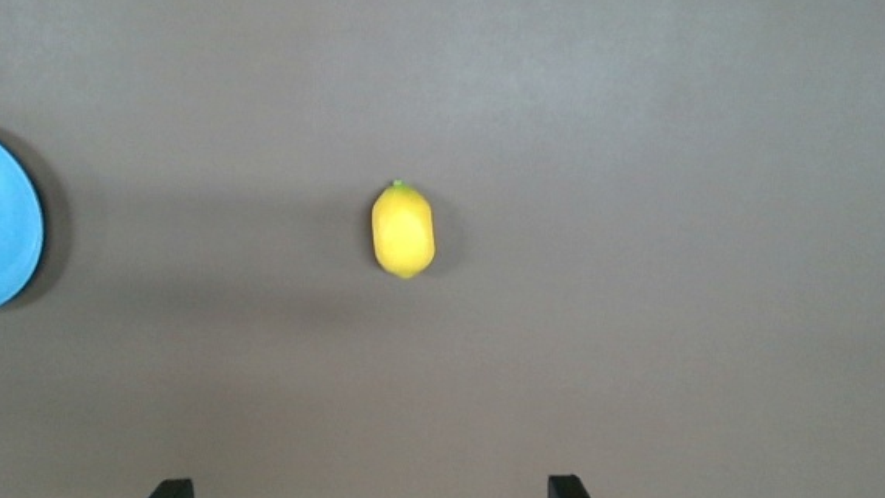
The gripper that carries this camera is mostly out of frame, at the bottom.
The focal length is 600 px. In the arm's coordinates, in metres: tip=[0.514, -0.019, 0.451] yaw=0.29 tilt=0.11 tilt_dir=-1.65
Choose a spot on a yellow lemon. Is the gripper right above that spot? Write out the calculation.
Yellow lemon: pixel (400, 213)
Where the gripper would land: (413, 238)
Gap right in the picture ≈ -0.012 m
Gap up in the picture ≈ 0.022 m
Picture right, in the arm's axes = (cos(yaw), sin(yaw)) = (cos(0.29), sin(0.29)) = (0.958, 0.286)
Picture up, in the arm's axes = (-sin(yaw), cos(yaw)) = (-0.286, 0.958)
Move = gap right * picture right + gap up * picture up = -0.012 * (0.958, 0.286) + 0.022 * (-0.286, 0.958) = (-0.018, 0.018) m
Target = tip + move = (0.514, -0.019) + (-0.018, 0.018) = (0.496, -0.001) m
Length of the move = sqrt((-0.018)^2 + 0.018^2) = 0.025 m
Lined up (within 0.02 m)? 0.025 >= 0.02, so no
